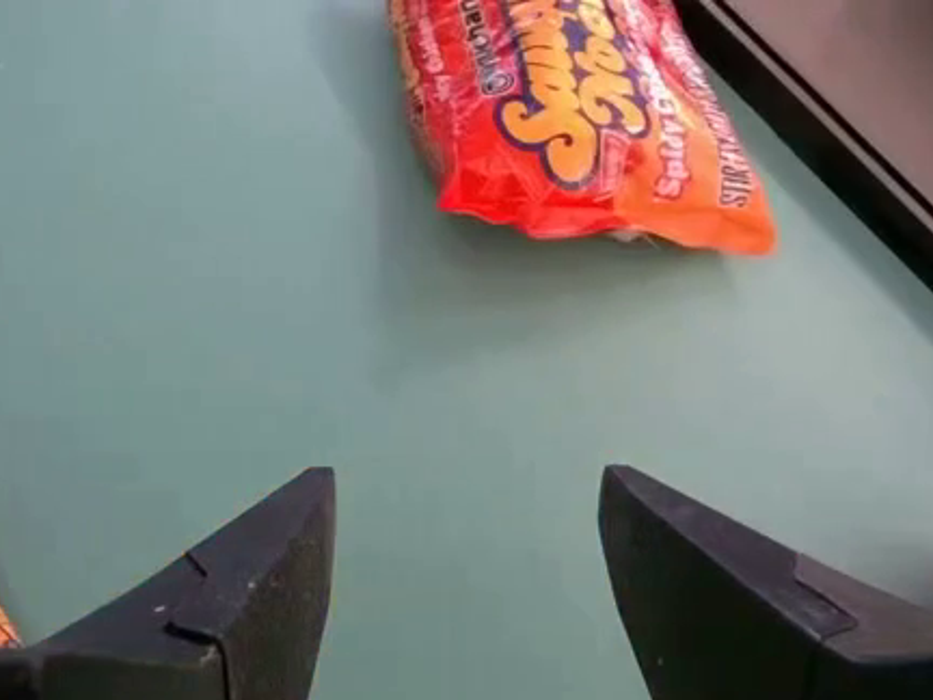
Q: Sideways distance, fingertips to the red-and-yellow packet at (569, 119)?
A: 34 mm to the right, more or less.
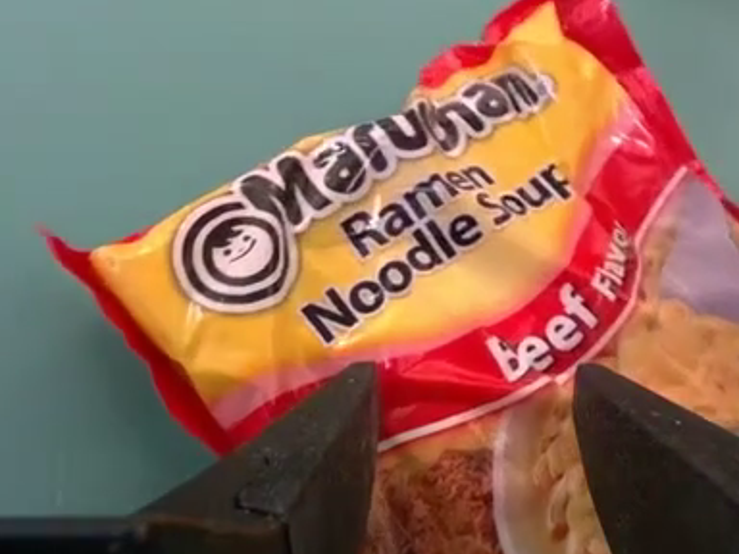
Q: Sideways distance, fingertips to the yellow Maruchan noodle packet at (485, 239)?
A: 2 mm to the right, more or less.
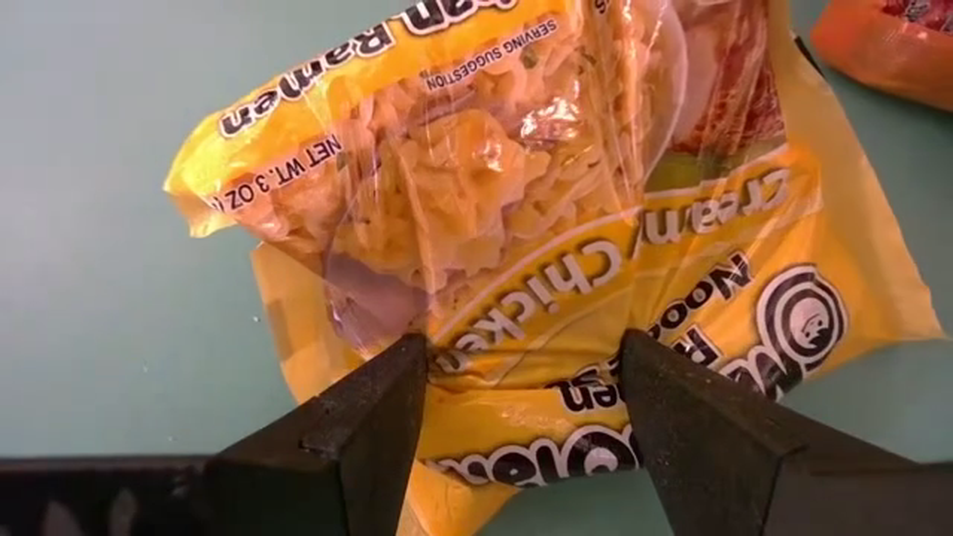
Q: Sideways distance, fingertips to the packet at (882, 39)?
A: 84 mm to the right, more or less.
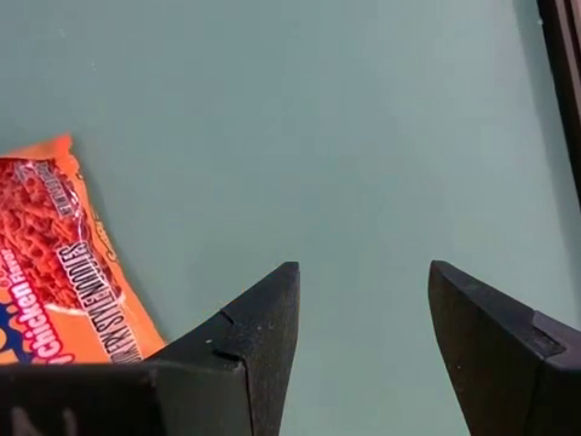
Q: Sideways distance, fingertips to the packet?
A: 150 mm to the left, more or less.
